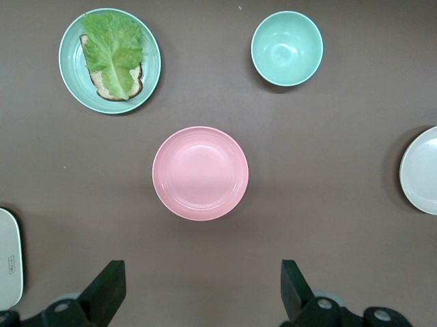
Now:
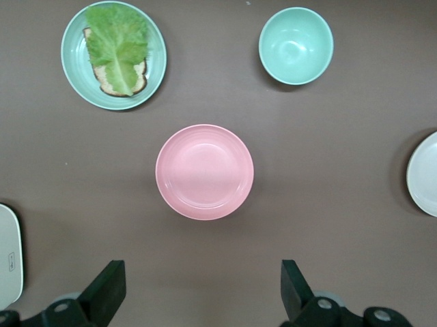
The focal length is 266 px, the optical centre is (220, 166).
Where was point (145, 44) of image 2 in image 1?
[140, 49]
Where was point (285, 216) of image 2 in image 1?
[280, 216]
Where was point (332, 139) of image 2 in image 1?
[325, 139]
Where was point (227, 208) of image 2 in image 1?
[223, 209]
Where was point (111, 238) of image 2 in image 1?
[110, 240]
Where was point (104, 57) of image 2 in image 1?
[100, 63]
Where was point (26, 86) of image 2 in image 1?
[25, 92]
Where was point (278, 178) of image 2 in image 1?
[273, 178]
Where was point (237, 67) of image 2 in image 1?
[230, 70]
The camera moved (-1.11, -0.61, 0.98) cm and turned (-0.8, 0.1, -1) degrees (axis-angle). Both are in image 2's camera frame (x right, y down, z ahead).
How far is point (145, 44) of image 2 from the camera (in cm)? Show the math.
Same point in image 1: (140, 49)
Lens distortion: small
Without the rotation = (140, 49) rotated by (0.8, -0.1, 1) degrees = (141, 43)
Shift in x = 141 - 145 = -4 px, too small to triangulate
Depth by eye ~ 50.9 cm
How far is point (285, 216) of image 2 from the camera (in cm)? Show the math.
Same point in image 1: (280, 216)
Lens distortion: small
Without the rotation = (280, 216) rotated by (0.8, -0.1, 1) degrees = (279, 213)
Shift in x = 279 - 285 = -6 px, too small to triangulate
Depth by eye ~ 57.9 cm
